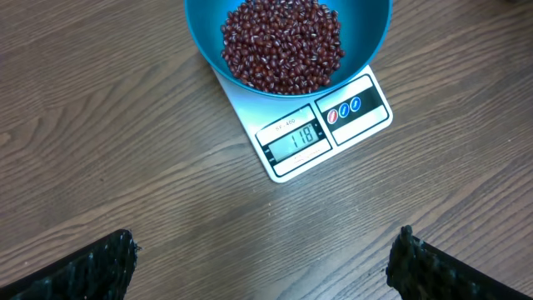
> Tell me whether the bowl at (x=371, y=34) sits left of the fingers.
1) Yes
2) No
2
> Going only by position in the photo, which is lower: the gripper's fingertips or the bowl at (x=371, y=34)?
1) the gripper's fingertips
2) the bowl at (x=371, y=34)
1
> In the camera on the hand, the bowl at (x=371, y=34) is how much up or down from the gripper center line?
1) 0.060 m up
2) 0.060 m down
1
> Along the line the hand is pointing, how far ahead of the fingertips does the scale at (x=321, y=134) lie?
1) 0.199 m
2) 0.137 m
1
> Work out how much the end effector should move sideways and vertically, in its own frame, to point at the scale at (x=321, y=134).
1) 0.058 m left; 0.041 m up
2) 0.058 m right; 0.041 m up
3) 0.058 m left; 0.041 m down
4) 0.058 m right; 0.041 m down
4
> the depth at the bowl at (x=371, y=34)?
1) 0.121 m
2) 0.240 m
2
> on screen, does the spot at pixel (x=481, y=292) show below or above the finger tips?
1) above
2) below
2
